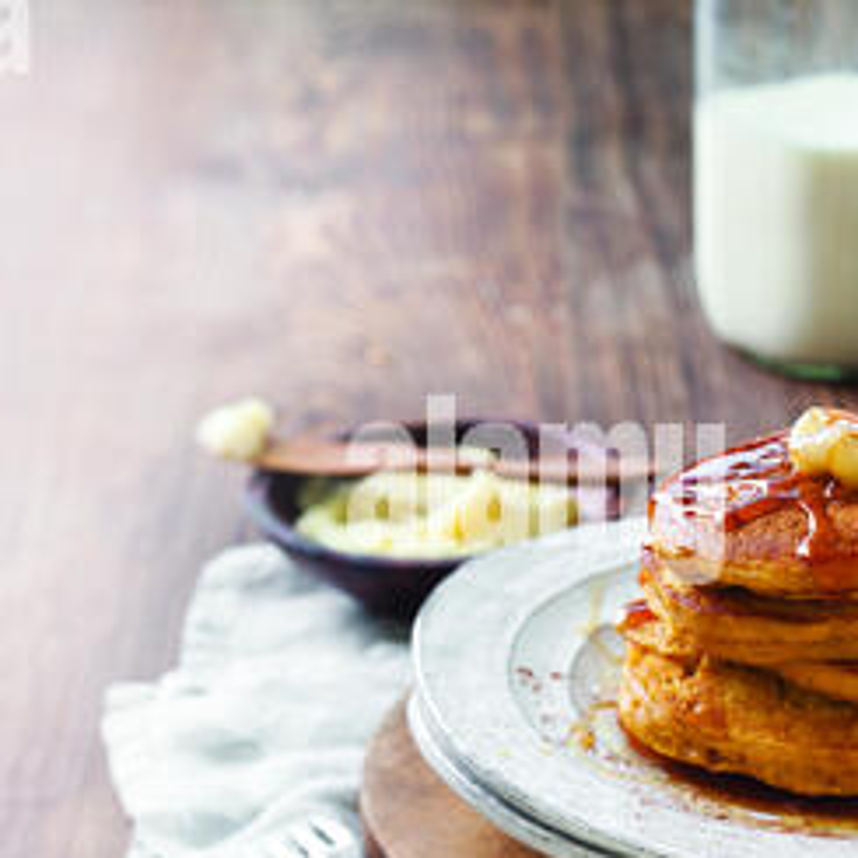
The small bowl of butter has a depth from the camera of 968 mm.
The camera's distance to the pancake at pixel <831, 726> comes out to 744 mm.
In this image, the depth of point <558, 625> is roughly 839 mm.
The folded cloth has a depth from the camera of 851 mm.
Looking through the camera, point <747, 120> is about 1093 mm away.
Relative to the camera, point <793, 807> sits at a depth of 748 mm.
